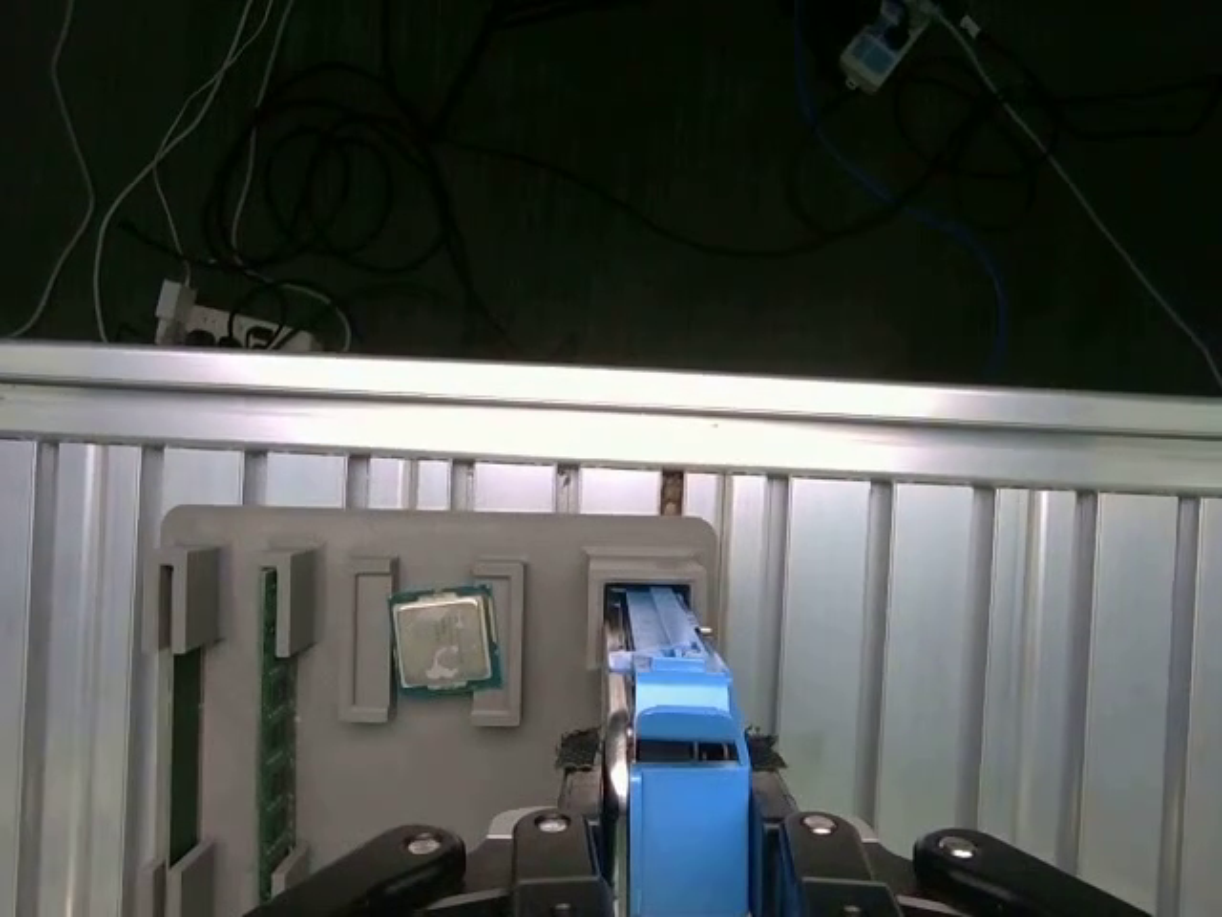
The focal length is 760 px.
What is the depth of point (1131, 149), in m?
1.08
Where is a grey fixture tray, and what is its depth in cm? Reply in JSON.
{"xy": [231, 545], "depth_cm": 27.3}
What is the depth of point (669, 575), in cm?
24.0
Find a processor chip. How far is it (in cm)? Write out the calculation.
Location: (443, 640)
Endpoints: (391, 646), (497, 634)
Apparent size = √((497 − 391)² + (646 − 634)²) = 107 px
True size ≈ 3.8 cm
Depth = focal length × true size ÷ apparent size = 760 × 3.8 ÷ 107 = 27.0 cm
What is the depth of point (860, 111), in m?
1.08
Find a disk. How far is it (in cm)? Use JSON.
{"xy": [682, 734], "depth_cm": 13.2}
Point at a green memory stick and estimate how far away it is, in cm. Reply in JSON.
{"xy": [277, 709], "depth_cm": 26.7}
